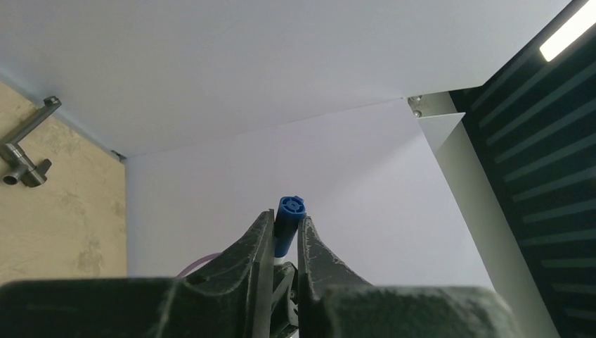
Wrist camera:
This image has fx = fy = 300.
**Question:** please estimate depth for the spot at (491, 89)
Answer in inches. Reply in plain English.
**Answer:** The spot at (491, 89) is at a depth of 90 inches.

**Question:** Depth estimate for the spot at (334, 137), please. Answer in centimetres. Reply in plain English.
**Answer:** Relative to the camera, the spot at (334, 137) sits at a depth of 95 centimetres.

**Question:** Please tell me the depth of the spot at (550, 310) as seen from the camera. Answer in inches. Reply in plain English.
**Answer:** The spot at (550, 310) is at a depth of 84 inches.

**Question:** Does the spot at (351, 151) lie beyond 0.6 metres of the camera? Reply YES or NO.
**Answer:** YES

